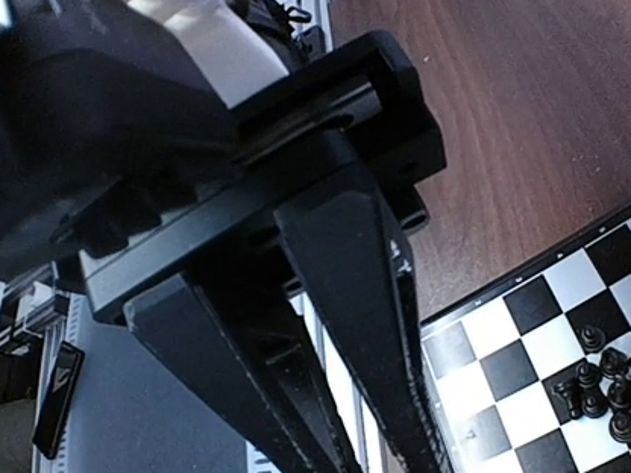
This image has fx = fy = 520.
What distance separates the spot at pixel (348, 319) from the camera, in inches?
4.0 inches
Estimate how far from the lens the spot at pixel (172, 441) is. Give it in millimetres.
467 millimetres
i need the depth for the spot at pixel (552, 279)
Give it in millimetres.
303 millimetres
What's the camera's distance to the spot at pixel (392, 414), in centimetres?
10.2 centimetres
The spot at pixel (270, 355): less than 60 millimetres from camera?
Nope
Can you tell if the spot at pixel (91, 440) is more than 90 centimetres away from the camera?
Nope
